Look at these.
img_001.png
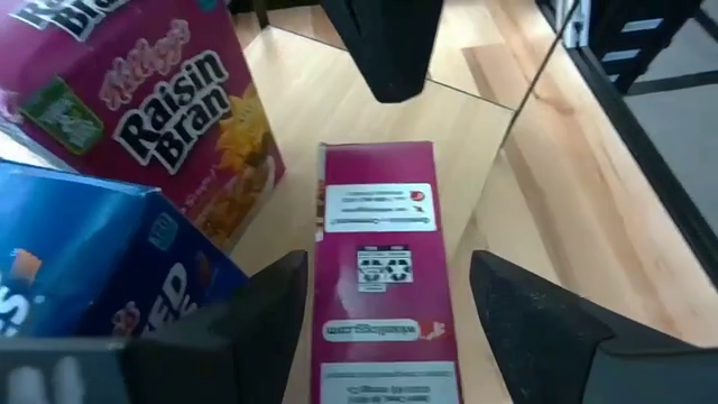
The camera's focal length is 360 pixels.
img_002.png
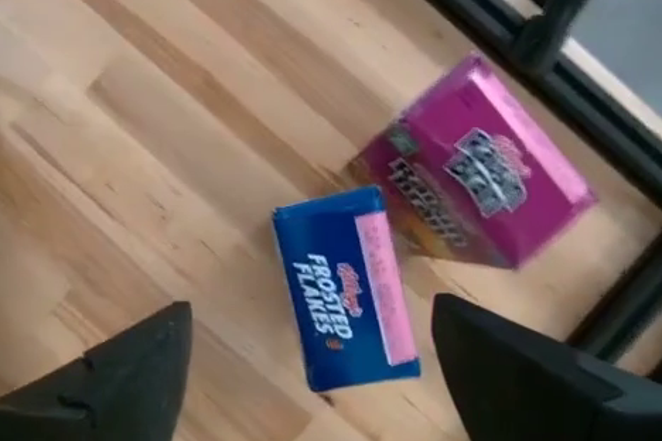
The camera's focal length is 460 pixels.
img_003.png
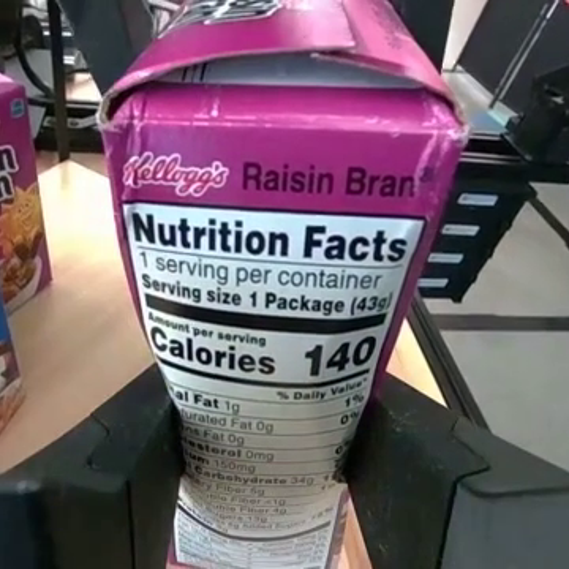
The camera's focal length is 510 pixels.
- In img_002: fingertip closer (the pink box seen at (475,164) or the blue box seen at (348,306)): the blue box
